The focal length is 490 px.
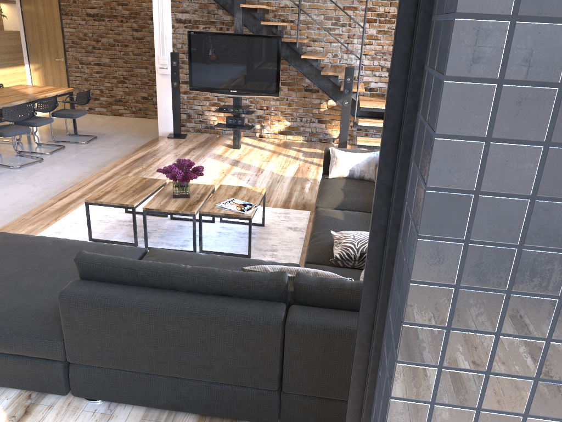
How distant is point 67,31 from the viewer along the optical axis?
9.06m

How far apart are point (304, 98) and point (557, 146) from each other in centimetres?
698

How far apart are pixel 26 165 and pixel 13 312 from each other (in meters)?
4.64

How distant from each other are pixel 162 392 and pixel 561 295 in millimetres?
1990

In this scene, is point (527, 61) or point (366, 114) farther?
point (366, 114)

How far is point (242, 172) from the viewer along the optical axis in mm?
5766

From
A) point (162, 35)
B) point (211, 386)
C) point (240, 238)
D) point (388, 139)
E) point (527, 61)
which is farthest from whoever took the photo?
point (162, 35)

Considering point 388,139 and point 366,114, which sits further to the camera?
point 366,114

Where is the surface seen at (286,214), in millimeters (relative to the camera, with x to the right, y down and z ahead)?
(54, -42, 4585)

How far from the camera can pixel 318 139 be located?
7.40 meters

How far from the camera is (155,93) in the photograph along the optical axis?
9.27 m

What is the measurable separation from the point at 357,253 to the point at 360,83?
454cm

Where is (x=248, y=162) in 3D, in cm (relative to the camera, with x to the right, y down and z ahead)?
(-41, -70, 617)

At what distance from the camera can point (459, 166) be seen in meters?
0.45

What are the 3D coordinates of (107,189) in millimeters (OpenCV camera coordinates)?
(-1406, -232, 3938)

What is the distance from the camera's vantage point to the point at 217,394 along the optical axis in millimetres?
2122

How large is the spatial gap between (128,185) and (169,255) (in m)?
1.44

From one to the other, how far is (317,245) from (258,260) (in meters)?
0.44

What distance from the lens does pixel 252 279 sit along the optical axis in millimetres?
2046

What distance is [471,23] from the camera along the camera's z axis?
40 cm

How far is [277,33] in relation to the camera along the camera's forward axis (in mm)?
6410

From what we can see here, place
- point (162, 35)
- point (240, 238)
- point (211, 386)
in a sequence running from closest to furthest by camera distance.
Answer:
point (211, 386) < point (240, 238) < point (162, 35)

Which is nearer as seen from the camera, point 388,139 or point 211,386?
point 388,139
